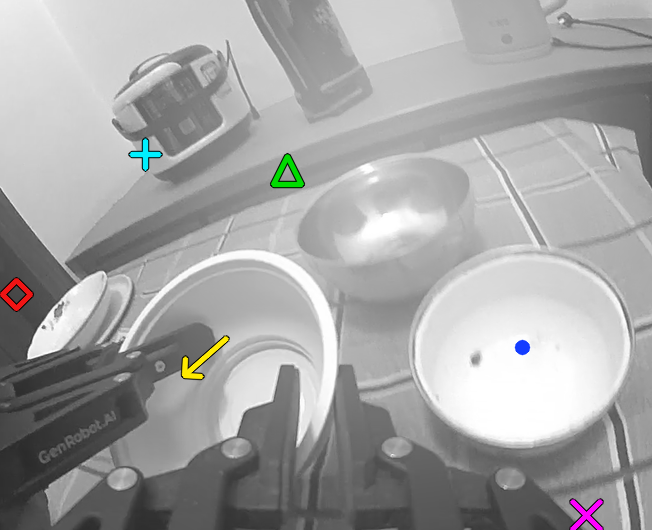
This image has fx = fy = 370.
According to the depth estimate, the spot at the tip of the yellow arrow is 17.8 centimetres from the camera.
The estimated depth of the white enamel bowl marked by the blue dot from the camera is 18.6 centimetres.
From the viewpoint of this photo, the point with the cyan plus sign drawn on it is 55.7 centimetres away.
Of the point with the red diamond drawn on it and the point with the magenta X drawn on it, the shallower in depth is the point with the magenta X drawn on it.
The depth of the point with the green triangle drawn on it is 46.9 centimetres.
